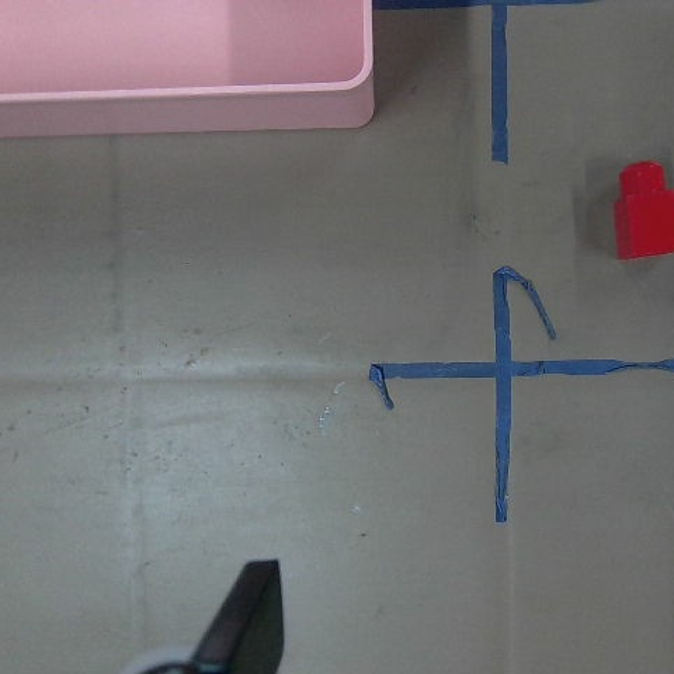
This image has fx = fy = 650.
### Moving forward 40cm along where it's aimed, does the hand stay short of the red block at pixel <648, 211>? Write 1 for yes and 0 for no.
0

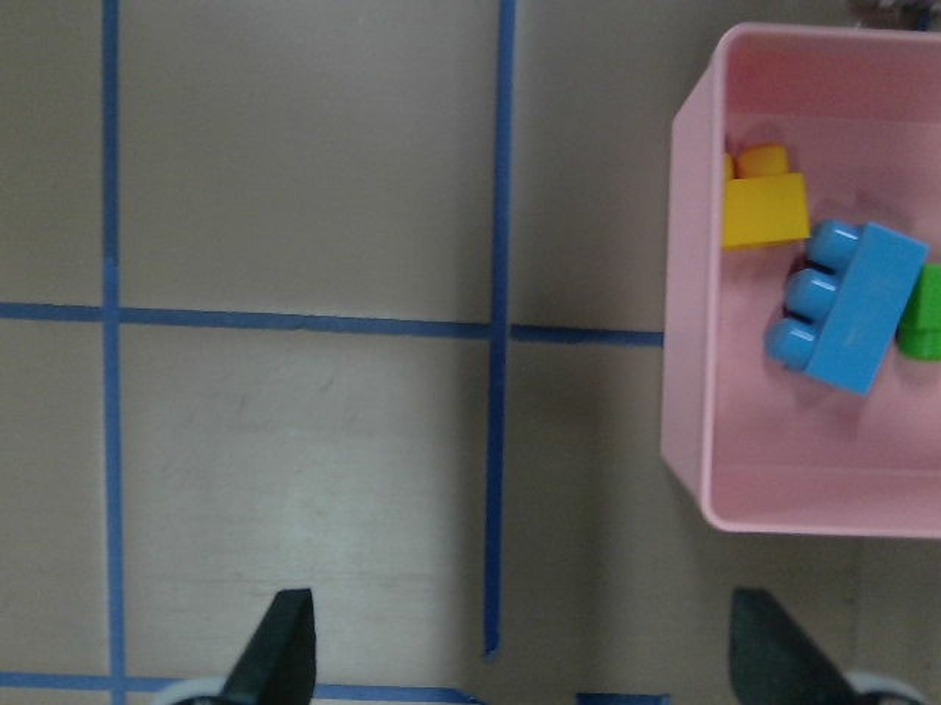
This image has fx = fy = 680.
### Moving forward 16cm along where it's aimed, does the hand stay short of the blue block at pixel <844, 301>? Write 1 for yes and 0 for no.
1

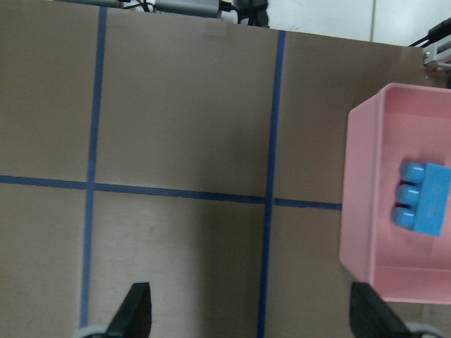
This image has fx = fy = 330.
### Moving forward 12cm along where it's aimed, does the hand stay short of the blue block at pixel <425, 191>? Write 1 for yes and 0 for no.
1

